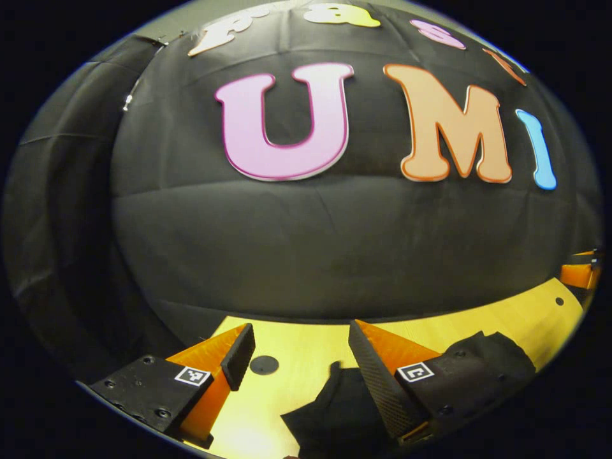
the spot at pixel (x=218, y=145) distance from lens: 36 cm
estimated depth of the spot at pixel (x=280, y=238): 37 cm
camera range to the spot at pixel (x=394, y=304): 39 cm
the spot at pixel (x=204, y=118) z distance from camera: 35 cm
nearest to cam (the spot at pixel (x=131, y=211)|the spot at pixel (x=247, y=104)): The spot at pixel (x=247, y=104)
